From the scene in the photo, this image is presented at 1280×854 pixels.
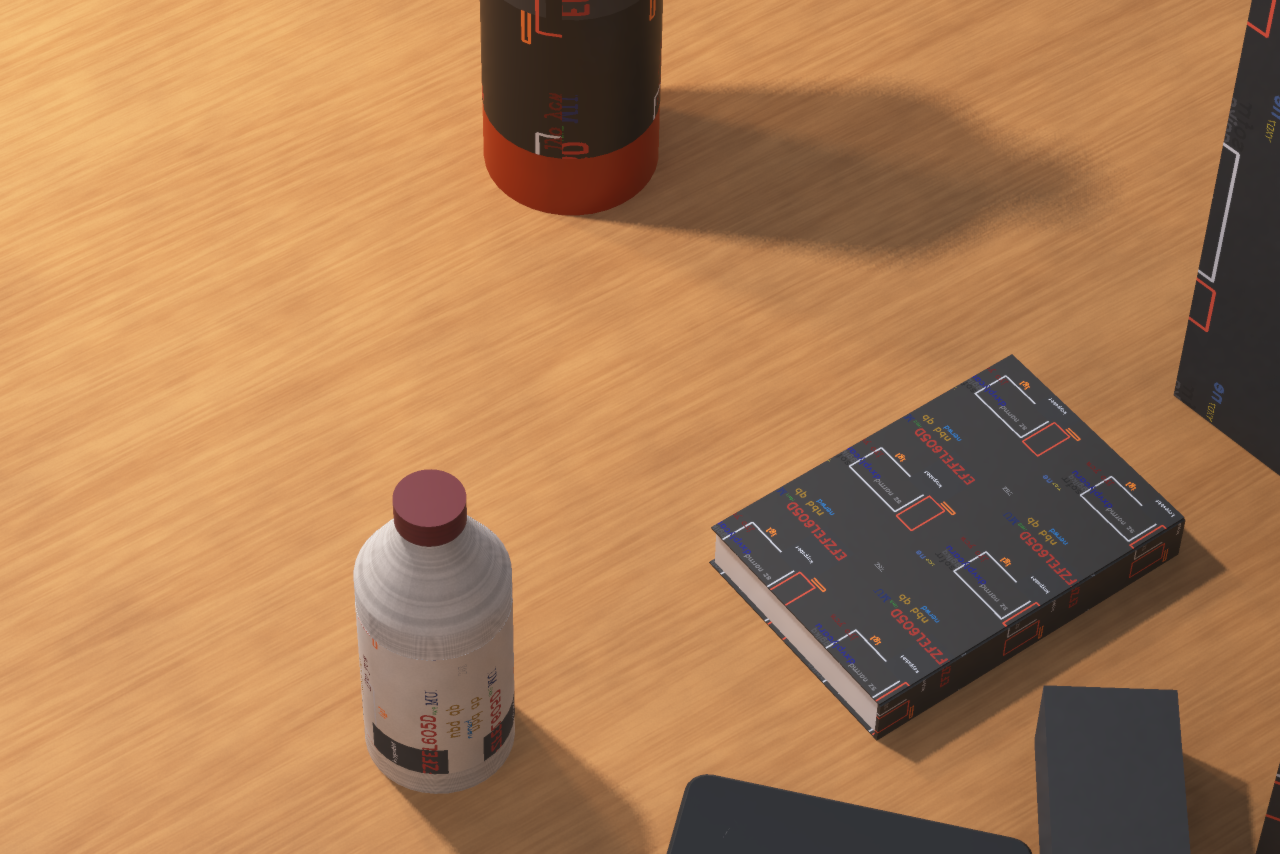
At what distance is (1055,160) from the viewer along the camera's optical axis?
1823 millimetres

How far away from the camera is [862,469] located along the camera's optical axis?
1.66 m

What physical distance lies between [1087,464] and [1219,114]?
0.27 metres

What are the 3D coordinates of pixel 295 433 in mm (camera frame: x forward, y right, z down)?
(1701, -162, 3)

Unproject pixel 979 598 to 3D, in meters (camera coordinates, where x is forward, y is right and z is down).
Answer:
(1.611, 0.151, 0.076)

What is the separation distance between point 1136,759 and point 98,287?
1.843ft

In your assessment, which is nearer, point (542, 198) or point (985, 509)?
point (985, 509)

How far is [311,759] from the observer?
158.2cm

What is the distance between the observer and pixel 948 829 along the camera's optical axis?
155.4 cm

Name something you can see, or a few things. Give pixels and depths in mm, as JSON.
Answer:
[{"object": "bottle", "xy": [435, 640], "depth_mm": 1486}]

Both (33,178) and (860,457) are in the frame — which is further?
(33,178)

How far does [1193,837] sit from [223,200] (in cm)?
58.0

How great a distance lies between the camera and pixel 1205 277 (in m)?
1.66

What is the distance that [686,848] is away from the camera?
1545 mm

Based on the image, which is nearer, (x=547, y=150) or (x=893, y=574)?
(x=893, y=574)

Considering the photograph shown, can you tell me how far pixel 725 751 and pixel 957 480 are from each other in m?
0.17

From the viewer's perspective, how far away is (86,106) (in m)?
1.84

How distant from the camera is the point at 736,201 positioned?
5.911ft
